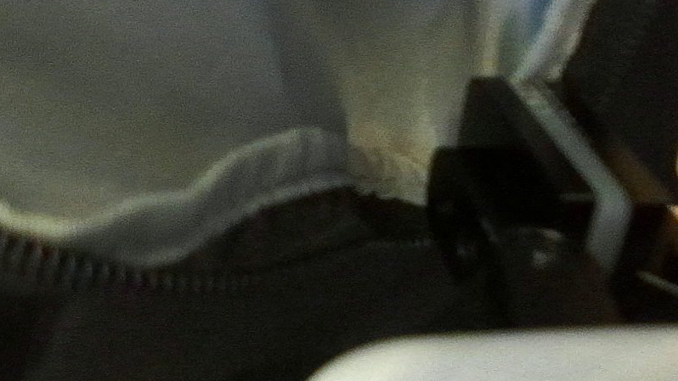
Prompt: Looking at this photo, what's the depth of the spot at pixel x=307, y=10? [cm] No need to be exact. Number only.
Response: 18

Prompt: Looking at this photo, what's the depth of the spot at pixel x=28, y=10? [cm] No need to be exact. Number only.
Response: 15

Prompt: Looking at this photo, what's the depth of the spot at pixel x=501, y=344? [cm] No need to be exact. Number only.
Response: 10

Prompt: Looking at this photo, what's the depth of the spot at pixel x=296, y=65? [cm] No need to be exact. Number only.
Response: 17

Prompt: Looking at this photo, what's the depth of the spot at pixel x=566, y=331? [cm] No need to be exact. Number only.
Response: 10

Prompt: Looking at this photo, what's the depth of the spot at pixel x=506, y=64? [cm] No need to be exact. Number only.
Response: 17

